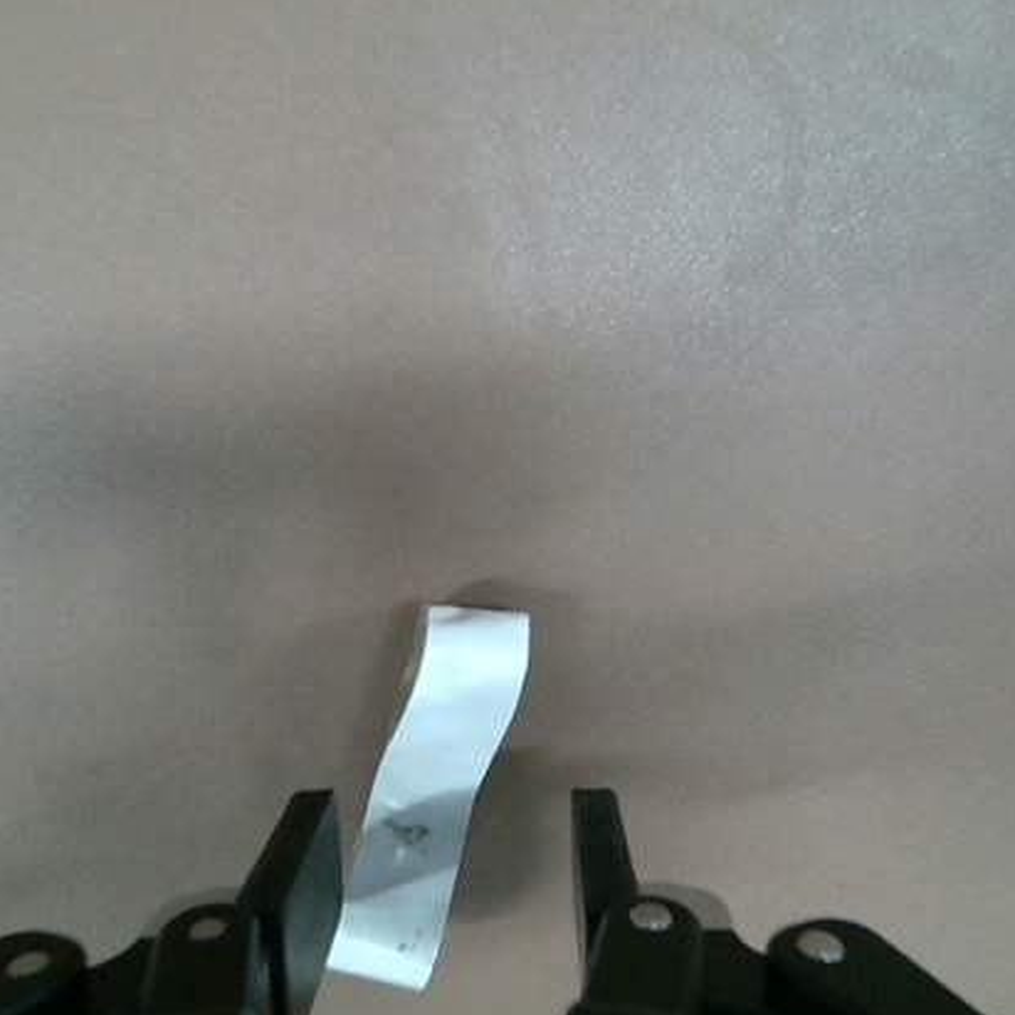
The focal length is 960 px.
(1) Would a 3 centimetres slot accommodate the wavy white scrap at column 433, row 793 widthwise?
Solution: Yep
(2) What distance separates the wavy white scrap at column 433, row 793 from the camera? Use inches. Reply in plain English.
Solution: The wavy white scrap at column 433, row 793 sits 6.4 inches from the camera.
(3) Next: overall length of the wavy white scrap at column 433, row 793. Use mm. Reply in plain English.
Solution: The span of the wavy white scrap at column 433, row 793 along its longest direction is 68 millimetres.
